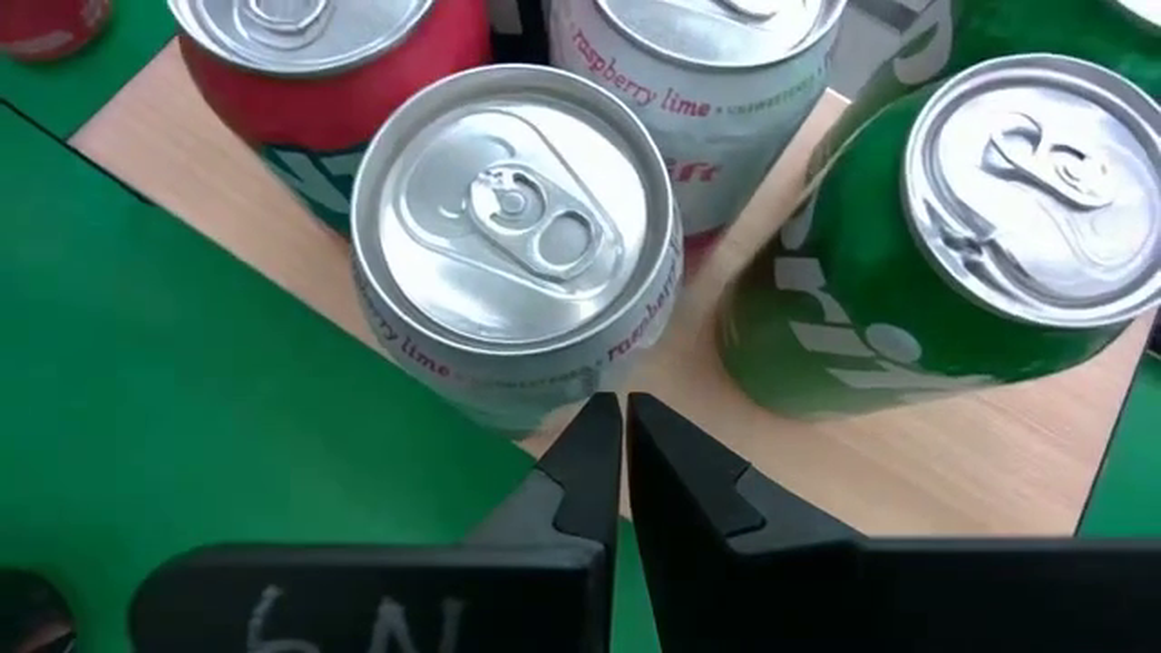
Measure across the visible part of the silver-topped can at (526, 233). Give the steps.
Actual span ~ 5.7 cm
Edges: (368, 318), (661, 162)
Span in pixels = sqrt((661 - 368)**2 + (318 - 162)**2) = 332 px
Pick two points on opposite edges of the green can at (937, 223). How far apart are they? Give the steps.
Actual span ~ 5.9 cm
Edges: (912, 94), (971, 389)
Span in pixels = sqrt((971 - 912)**2 + (389 - 94)**2) = 301 px
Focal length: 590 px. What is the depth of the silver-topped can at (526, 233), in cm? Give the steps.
Distance = focal length * actual span / span in pixels = 590 * 5.7 / 332 = 10.1 cm
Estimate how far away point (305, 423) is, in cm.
25.2
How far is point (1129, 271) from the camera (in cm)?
9.8
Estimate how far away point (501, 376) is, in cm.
9.9
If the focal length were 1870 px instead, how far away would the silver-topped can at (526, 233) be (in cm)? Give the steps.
Distance = focal length * actual span / span in pixels = 1870 * 5.7 / 332 = 32.1 cm
